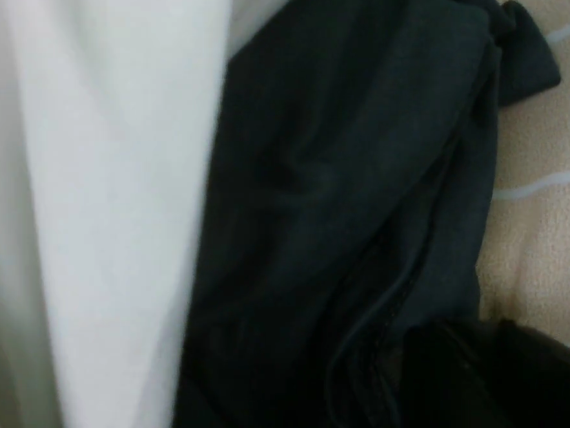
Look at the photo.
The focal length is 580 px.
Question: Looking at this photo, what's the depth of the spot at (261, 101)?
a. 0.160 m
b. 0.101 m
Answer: b.

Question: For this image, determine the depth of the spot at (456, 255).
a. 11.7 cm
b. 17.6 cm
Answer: a.

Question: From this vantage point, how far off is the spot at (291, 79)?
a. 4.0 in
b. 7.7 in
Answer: a.

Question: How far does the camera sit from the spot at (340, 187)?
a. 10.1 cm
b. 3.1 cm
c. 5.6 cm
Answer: a.

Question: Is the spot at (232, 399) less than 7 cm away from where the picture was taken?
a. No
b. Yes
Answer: a.

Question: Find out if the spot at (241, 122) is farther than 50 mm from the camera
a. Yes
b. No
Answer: a.

